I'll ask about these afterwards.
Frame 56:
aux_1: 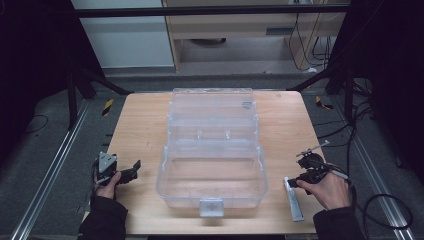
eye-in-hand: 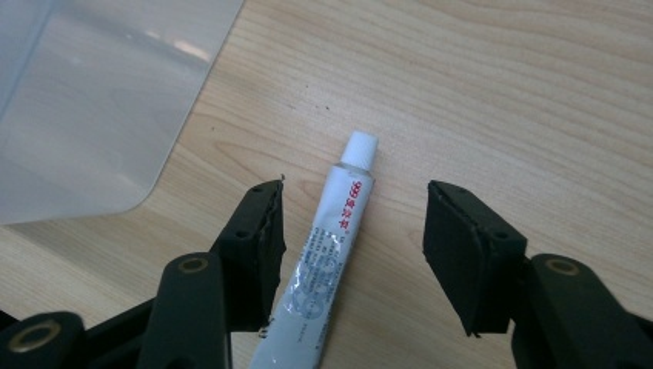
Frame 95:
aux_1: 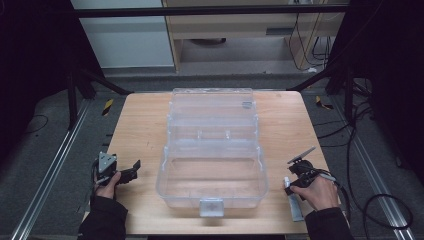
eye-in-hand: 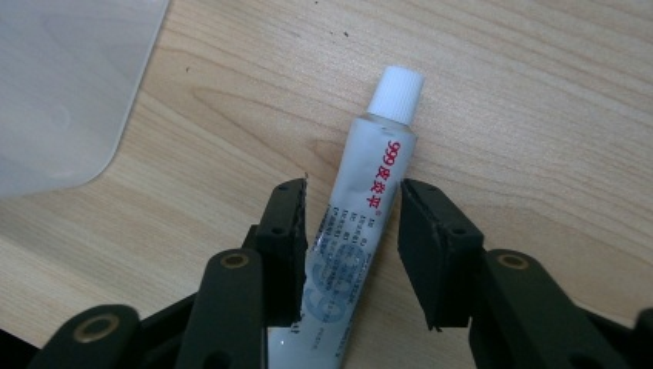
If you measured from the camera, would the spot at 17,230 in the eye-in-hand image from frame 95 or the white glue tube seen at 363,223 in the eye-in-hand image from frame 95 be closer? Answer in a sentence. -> The spot at 17,230 in the eye-in-hand image from frame 95 and the white glue tube seen at 363,223 in the eye-in-hand image from frame 95 differ in depth, and the closer of them is the white glue tube seen at 363,223 in the eye-in-hand image from frame 95.
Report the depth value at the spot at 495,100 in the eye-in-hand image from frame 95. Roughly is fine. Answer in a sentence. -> The depth at the spot at 495,100 in the eye-in-hand image from frame 95 is 12cm.
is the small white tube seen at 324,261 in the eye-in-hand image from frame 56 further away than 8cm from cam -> Yep
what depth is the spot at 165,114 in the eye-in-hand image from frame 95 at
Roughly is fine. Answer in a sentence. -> Looking through the camera, the spot at 165,114 in the eye-in-hand image from frame 95 is about 13cm away.
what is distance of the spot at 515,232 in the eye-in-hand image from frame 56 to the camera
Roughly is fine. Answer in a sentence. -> The depth of the spot at 515,232 in the eye-in-hand image from frame 56 is 7cm.
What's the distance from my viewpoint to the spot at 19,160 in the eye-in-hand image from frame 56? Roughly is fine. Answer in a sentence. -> The picture puts the spot at 19,160 in the eye-in-hand image from frame 56 at a depth of 19cm.
